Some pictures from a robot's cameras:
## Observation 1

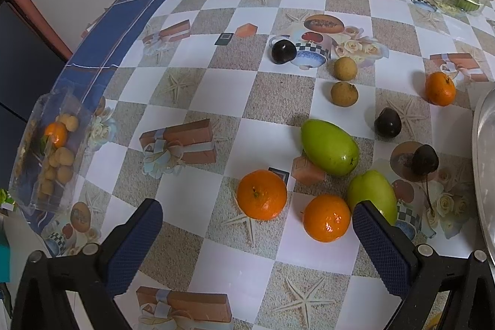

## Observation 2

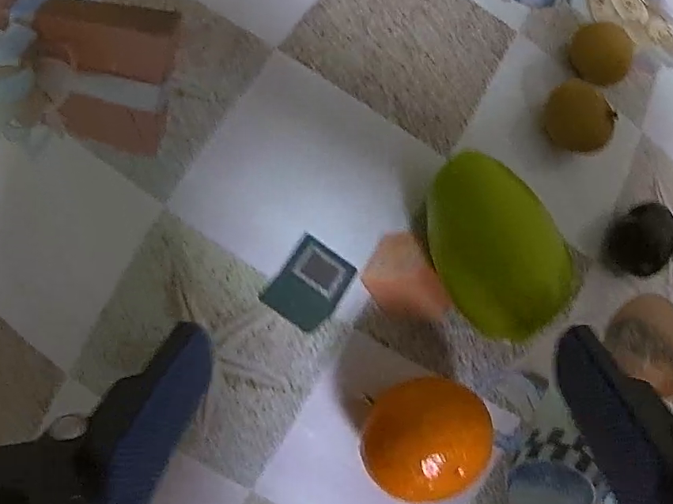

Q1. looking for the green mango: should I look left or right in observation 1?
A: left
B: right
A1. B

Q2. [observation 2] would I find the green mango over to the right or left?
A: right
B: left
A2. A

